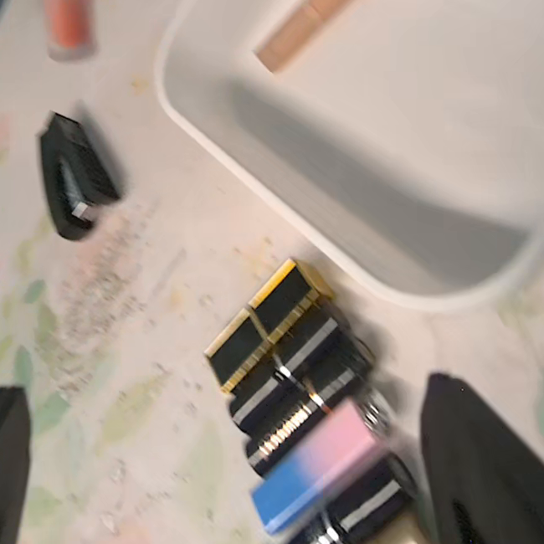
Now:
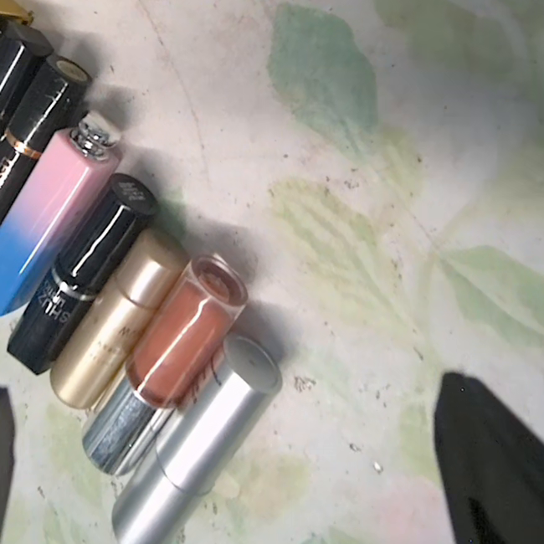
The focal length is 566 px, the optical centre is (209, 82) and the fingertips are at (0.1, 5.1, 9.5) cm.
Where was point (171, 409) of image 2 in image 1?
out of view
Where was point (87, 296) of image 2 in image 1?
out of view
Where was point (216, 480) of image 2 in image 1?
out of view
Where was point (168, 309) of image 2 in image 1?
out of view
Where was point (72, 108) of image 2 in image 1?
[360, 382]
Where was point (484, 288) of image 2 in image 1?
out of view
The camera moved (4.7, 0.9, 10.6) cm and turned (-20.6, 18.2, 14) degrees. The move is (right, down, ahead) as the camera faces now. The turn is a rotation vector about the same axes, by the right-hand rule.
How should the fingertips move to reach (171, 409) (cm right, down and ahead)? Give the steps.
In image 1: out of view, so can't triangulate
Depth ≈ 19.1 cm
Right of the camera ≈ -1.3 cm
Down from the camera ≈ 10.3 cm
From the fingertips = (right, down, depth) − fingertips = (-1.3, 10.3, 19.1) − (0.1, 5.1, 9.5) = (-1.4, 5.2, 9.6) cm
Would closing now pinch that exact spot? no
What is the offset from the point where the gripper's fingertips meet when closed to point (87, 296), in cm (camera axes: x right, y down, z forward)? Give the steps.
In image 1: out of view, so can't triangulate
Depth ≈ 20.0 cm
Right of the camera ≈ -4.3 cm
Down from the camera ≈ 7.0 cm
From the fingertips = (right, down, depth) − fingertips = (-4.3, 7.0, 20.0) − (0.1, 5.1, 9.5) = (-4.4, 1.9, 10.5) cm
Would closing now pinch that exact spot? no
